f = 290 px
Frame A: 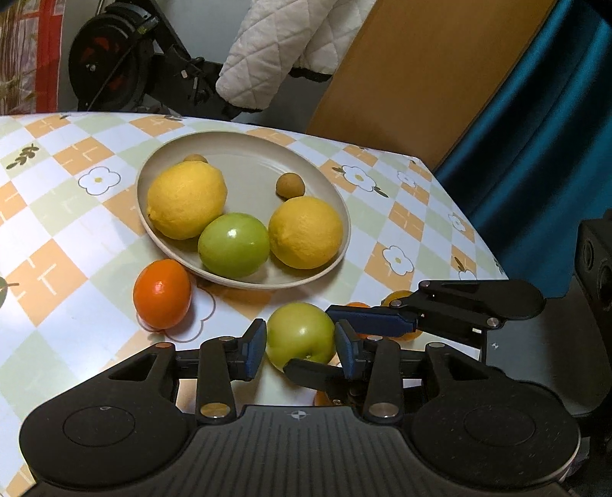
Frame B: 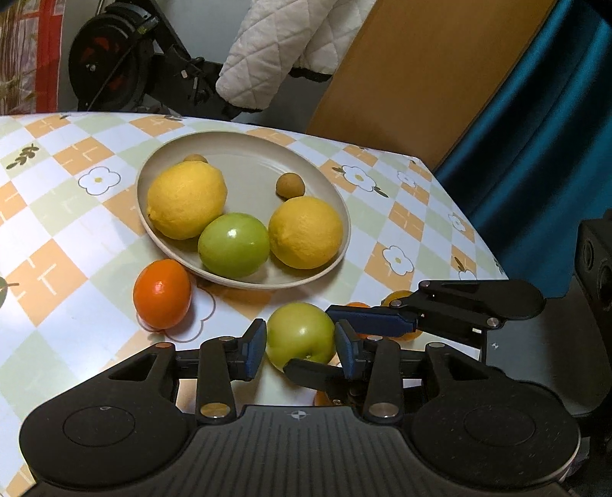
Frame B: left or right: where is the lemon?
Left
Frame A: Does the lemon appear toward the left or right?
Left
